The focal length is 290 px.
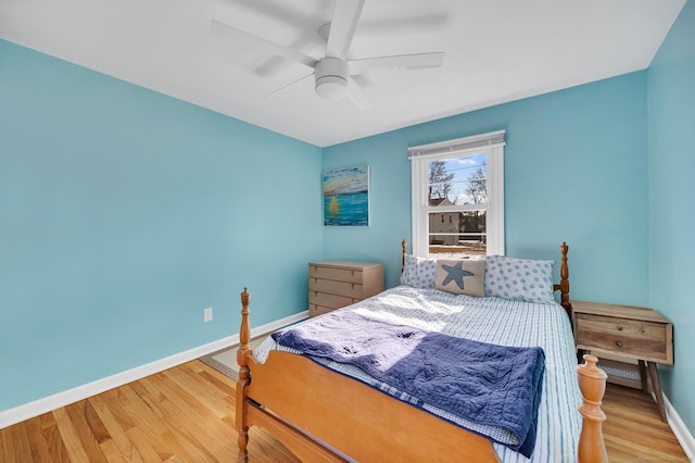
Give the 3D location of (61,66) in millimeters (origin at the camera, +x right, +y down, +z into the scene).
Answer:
(-1998, -1149, 1994)

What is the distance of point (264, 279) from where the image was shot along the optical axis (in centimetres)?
331

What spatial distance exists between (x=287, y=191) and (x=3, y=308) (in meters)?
2.48

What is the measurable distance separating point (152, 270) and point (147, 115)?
1.30 m

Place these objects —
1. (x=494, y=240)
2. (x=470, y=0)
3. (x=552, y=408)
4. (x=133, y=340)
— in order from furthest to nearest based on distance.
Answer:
1. (x=494, y=240)
2. (x=133, y=340)
3. (x=470, y=0)
4. (x=552, y=408)

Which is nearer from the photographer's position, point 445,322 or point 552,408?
point 552,408

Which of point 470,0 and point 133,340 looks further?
point 133,340

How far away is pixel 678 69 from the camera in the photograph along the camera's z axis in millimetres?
1649

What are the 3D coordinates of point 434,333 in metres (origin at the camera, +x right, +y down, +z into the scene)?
(0.47, 0.54, 1.52)

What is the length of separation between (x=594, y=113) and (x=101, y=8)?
3429 mm

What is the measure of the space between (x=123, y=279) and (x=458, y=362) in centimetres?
249

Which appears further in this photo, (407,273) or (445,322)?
(407,273)

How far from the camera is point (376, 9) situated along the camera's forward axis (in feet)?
5.00

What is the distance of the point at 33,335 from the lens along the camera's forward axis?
1889 mm

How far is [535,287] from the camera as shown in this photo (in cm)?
224

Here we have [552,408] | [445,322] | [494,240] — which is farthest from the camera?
[494,240]

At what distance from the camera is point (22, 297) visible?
1.85 m

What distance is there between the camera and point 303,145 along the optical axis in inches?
150

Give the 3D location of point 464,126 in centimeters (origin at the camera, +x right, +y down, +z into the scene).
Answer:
(120, -108, 294)

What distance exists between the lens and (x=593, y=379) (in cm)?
68

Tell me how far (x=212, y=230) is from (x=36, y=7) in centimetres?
180

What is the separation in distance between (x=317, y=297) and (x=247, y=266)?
0.94 m

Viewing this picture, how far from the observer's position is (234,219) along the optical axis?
3.03 m
